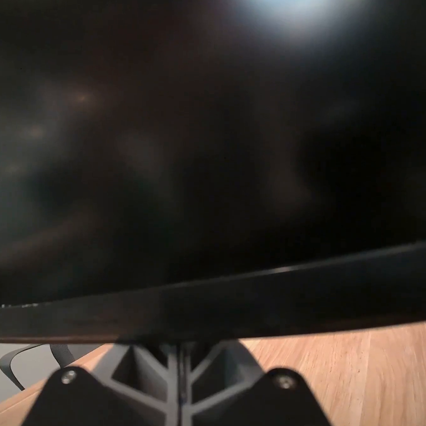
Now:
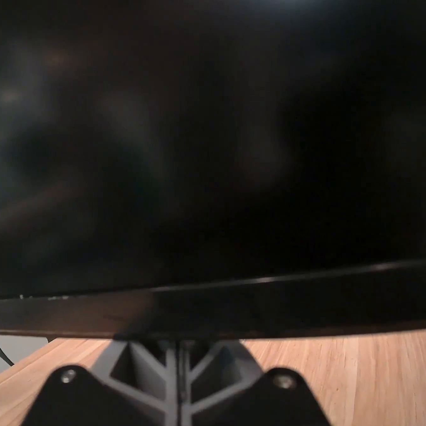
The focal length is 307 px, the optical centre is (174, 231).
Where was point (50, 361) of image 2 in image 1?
hidden
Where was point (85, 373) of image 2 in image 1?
on the gripper
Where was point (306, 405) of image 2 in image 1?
on the gripper
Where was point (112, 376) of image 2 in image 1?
on the gripper
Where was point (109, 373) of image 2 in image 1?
on the gripper
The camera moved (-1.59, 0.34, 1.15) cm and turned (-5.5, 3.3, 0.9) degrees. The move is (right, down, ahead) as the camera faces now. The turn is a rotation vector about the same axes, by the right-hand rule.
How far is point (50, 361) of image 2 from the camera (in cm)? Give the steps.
Same point in image 1: hidden, so can't triangulate
Estimated depth ~ 56.0 cm
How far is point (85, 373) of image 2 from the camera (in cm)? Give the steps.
Same point in image 1: it moves with the camera, so can't triangulate
Estimated depth ~ 7.6 cm
